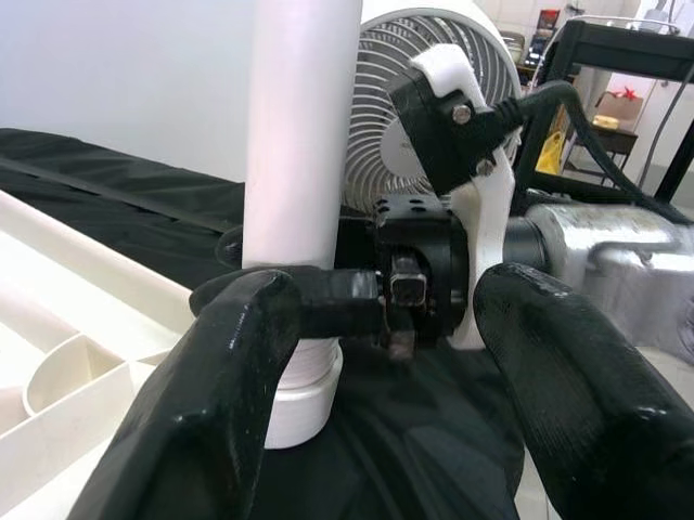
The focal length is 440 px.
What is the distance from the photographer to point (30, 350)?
19.8cm

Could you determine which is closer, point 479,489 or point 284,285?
point 284,285

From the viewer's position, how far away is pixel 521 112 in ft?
0.45

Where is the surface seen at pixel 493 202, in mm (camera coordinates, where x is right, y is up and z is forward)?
(49, 20, 149)

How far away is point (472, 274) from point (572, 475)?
0.09 meters

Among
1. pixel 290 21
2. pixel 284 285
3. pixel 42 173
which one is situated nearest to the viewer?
pixel 284 285

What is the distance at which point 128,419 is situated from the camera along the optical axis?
0.204 feet

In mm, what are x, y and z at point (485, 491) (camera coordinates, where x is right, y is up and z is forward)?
(57, -99, 185)

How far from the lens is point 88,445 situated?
0.516 feet

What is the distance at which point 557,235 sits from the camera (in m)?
0.17

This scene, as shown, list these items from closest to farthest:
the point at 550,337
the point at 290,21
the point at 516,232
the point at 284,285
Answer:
the point at 550,337 → the point at 284,285 → the point at 290,21 → the point at 516,232

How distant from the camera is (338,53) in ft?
0.48

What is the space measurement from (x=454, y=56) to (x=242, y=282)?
0.09 meters

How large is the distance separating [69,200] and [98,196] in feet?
0.07

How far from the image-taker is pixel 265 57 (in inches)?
5.73

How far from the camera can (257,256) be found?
0.17 m

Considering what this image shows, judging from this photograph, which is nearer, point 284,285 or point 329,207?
point 284,285

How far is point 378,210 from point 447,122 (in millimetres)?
47

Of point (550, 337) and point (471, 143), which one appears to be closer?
point (550, 337)

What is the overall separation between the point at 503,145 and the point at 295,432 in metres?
0.14

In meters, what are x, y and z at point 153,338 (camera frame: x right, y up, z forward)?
(-0.093, -0.037, 0.205)

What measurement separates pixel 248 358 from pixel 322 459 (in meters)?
0.14

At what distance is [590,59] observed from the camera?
0.61m
